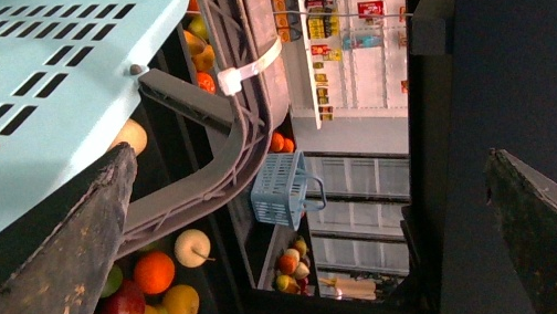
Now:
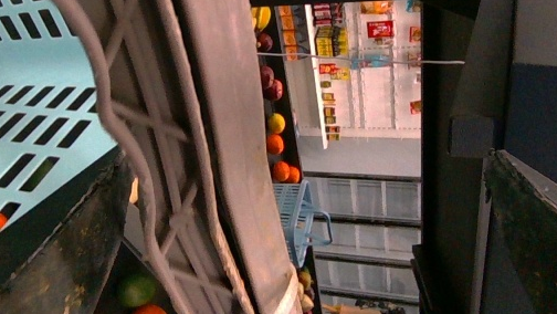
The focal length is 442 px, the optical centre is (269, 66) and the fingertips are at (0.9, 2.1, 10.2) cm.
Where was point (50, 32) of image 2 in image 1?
out of view
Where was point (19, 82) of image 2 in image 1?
[50, 3]
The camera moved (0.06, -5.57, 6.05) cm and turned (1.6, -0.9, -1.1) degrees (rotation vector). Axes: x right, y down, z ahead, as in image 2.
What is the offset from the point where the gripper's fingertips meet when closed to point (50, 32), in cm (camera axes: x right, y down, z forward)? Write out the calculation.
Match in image 1: out of view, so can't triangulate
Depth ≈ 29.2 cm
Right of the camera = (x - centre x) * depth / focal length = (50 - 269) * 29.2 / 442 = -14.5 cm
Down from the camera = (y - centre y) * depth / focal length = (32 - 66) * 29.2 / 442 = -2.2 cm
Offset = (right, down, depth) - fingertips = (-14.5, -2.2, 29.2) - (0.9, 2.1, 10.2) = (-15.4, -4.3, 19.0) cm
If I closed now, would that point be between the fingertips? no
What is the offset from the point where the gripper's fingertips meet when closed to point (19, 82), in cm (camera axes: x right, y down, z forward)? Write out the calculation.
Match in image 1: (50, 3)
Lens distortion: small
Corrected for the turn = (50, 3) rotated by (-1.6, 0.9, 1.1) degrees = (60, 12)
Parallax in y = 12 - 82 = -70 px
Pixels from centre = 12 - 66 = -54 px
Depth = (focal length * move down - pixels from centre * move ahead) / parallax = (442 * (-5.57) - (-54) * 6.05) / (-70) = (-2461.94 - (-326.7)) / (-70) = -2135.24 / (-70) = 30.5 cm
Right of the camera ≈ -17.5 cm
Down from the camera ≈ 1.1 cm
Offset = (right, down, depth) - fingertips = (-17.5, 1.1, 30.5) - (0.9, 2.1, 10.2) = (-18.4, -1.0, 20.3) cm
If I closed now, would that point be between the fingertips? no
